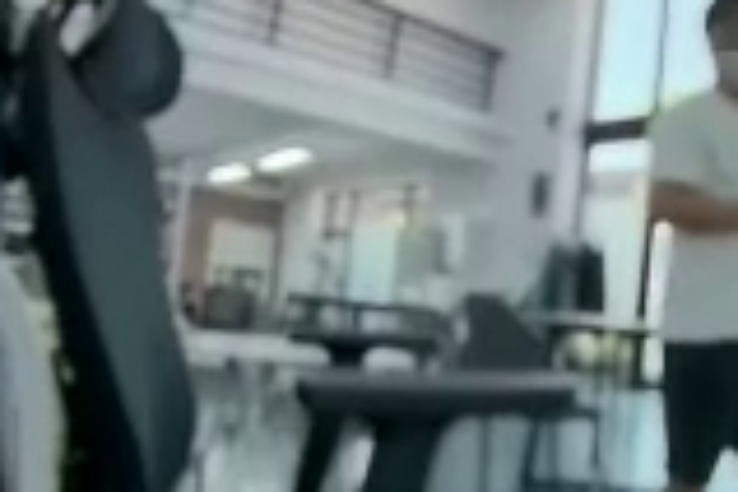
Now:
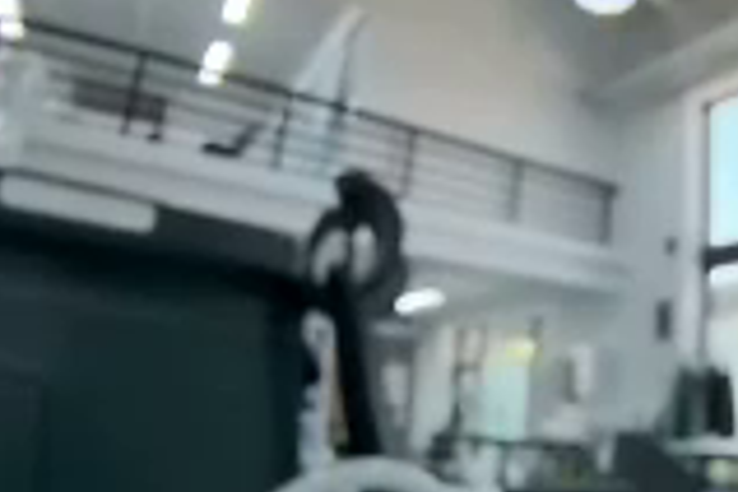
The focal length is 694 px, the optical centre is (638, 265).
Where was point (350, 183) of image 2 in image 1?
out of view
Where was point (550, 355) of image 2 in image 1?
[421, 224]
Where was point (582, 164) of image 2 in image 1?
[467, 26]
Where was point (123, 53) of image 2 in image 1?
out of view
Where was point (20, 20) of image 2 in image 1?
out of view
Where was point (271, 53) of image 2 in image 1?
out of view
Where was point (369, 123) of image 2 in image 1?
out of view
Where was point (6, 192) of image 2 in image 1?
out of view
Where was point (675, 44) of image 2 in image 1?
out of view
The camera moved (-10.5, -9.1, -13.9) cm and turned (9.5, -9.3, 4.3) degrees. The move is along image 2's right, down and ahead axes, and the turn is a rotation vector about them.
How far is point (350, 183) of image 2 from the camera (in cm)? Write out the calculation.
In image 1: out of view, so can't triangulate
Depth ≈ 83.8 cm
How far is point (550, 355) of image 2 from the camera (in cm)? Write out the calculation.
In image 1: (421, 224)
Lens distortion: small
Corrected for the turn = (421, 224) rotated by (-9.5, 9.3, -4.3) degrees = (541, 351)
Parallax in x = 541 - 550 = -9 px, too small to triangulate
Depth ≈ 664.3 cm
